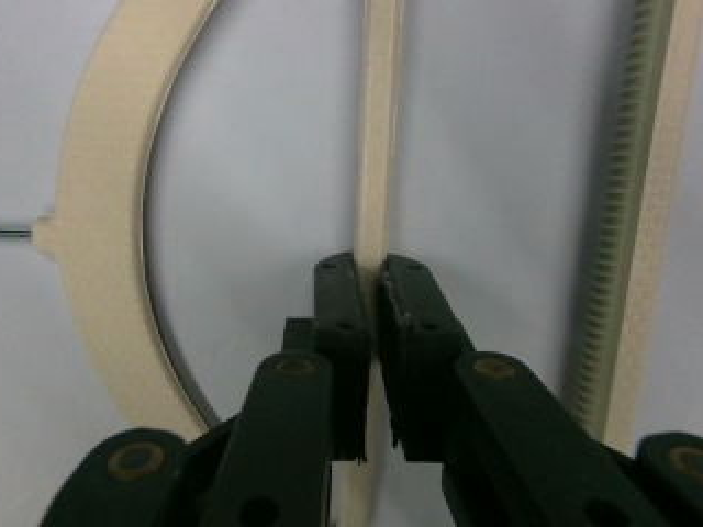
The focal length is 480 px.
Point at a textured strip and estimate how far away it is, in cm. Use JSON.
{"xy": [633, 231], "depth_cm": 8.7}
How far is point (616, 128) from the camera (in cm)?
9.9
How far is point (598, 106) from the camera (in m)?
0.098
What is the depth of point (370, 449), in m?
0.099
